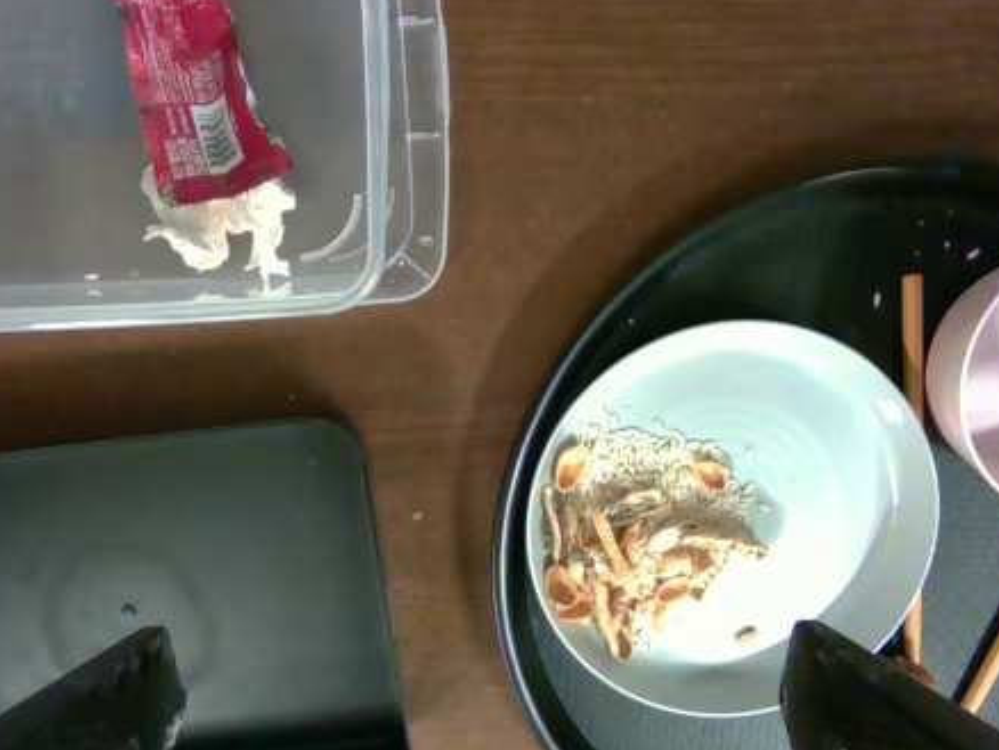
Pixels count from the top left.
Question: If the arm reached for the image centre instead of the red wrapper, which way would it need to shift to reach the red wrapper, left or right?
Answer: left

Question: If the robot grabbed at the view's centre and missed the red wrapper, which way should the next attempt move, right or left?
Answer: left

